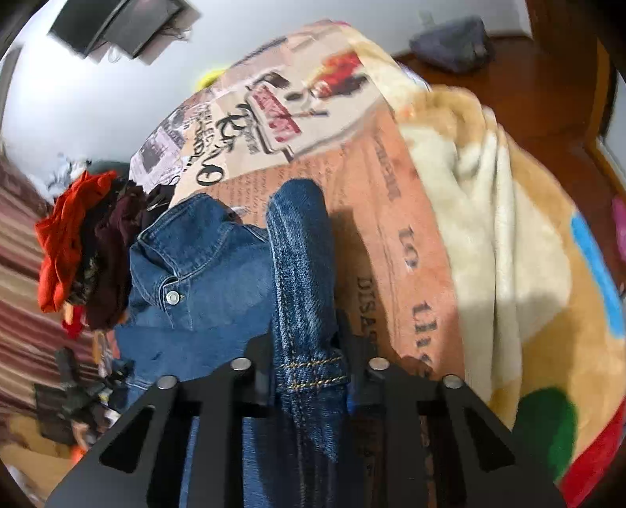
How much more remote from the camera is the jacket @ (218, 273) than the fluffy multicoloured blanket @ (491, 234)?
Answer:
109 mm
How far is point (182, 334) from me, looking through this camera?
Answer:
229 mm
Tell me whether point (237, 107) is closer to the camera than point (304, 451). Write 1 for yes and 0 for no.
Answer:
0
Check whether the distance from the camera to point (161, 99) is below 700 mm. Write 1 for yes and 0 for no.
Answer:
0
